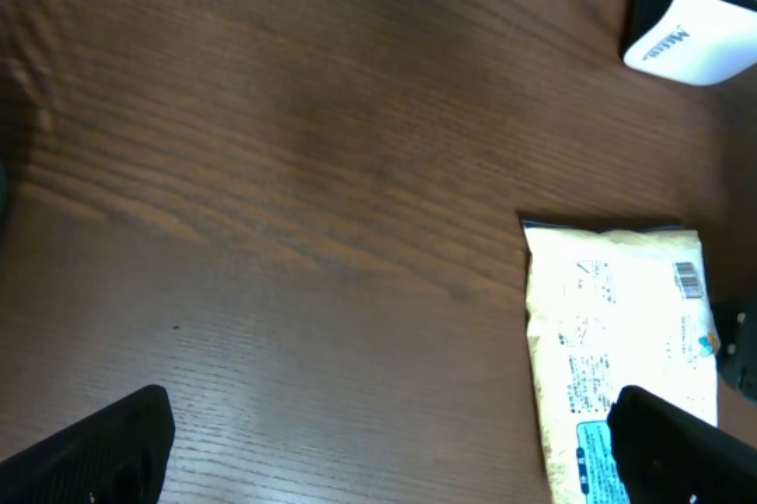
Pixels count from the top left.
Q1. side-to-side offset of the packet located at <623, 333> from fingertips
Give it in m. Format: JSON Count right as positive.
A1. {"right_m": 0.156}

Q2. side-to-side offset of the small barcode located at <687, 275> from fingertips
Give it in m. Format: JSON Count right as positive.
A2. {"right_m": 0.198}

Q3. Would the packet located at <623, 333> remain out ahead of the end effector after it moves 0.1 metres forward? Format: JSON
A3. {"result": true}

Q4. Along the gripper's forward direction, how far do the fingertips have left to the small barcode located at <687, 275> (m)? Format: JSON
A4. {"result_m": 0.191}

